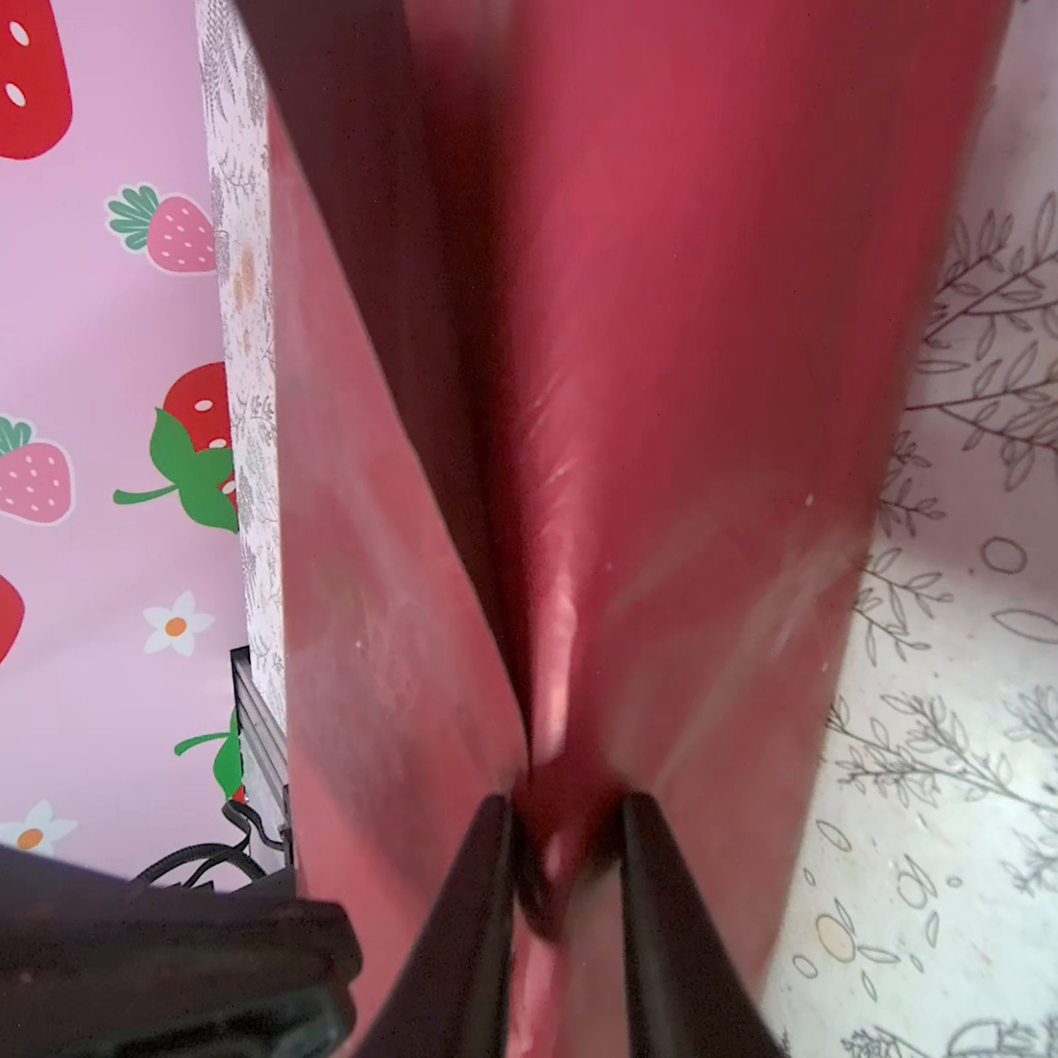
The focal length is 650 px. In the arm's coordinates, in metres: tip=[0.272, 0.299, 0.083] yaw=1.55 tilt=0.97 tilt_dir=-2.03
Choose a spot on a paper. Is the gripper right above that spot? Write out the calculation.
Paper: at (656, 304)
Spot straight below the gripper: (690, 770)
Error right in the image ~ 0.017 m, after correcting for the viewing angle (in raw pixels, the point is left of the landing spot)
Error up in the image ~ 0.069 m
Image right, in the arm's axes = (cos(yaw), sin(yaw)) = (cos(1.55), sin(1.55)) = (0.021, 1.000)
Image up, in the arm's axes = (-sin(yaw), cos(yaw)) = (-1.000, 0.021)
Move = error right * image right + error up * image up = 0.017 * (0.021, 1.000) + 0.069 * (-1.000, 0.021) = (-0.069, 0.018) m
Target = tip + move = (0.272, 0.299) + (-0.069, 0.018) = (0.203, 0.317) m
Distance to move = sqrt((-0.069)**2 + 0.018**2) = 0.071 m
Lined up (within 0.02 m)? 0.071 >= 0.02, so no
